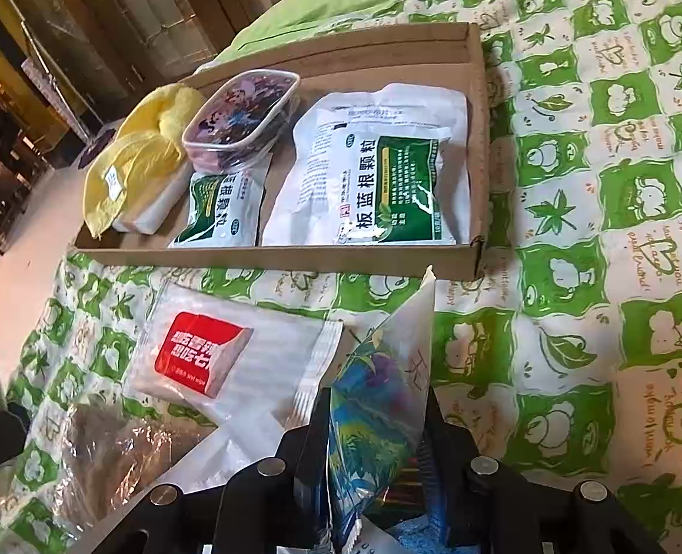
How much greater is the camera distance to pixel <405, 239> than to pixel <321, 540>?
100 mm

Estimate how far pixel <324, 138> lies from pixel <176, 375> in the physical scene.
161 mm

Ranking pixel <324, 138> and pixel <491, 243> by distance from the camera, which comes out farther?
pixel <324, 138>

